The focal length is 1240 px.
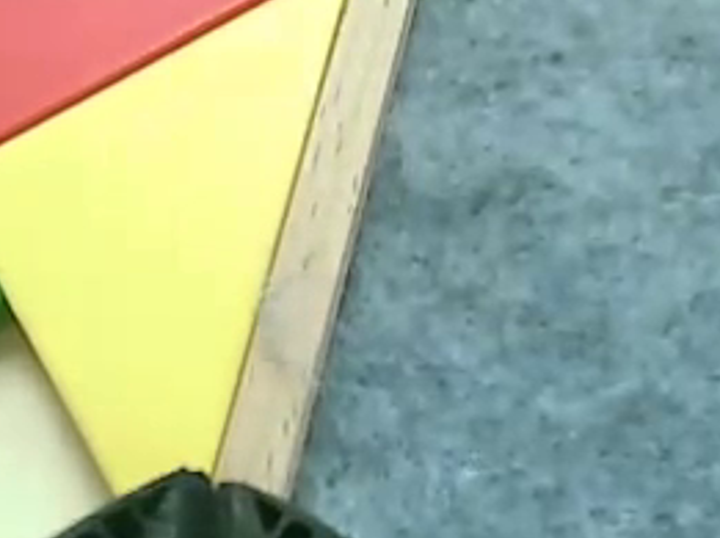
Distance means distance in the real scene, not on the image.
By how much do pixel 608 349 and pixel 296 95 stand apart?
5.6 centimetres

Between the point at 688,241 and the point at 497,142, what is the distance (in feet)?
0.099

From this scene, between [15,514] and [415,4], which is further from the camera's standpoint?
[415,4]

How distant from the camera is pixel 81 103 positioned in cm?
17.8

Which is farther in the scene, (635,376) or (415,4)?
(415,4)

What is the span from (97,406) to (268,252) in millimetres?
31

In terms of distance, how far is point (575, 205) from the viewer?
17.6cm

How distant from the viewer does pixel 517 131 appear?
0.182 meters

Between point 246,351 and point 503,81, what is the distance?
0.189 ft

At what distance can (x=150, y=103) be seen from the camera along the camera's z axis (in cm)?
17.7

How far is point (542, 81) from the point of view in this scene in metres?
0.185

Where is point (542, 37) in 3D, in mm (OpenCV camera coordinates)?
(27, -35, 188)

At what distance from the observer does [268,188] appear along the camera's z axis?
0.172 metres

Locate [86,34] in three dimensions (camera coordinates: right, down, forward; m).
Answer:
(-0.040, -0.035, 0.182)

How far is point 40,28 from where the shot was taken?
0.599 feet

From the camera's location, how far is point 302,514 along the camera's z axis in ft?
0.383

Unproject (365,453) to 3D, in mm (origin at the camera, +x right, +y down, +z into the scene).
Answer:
(1, 24, 164)

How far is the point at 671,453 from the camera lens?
16.2cm

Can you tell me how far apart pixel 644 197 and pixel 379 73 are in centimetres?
4.1

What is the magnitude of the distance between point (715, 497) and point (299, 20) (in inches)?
3.44
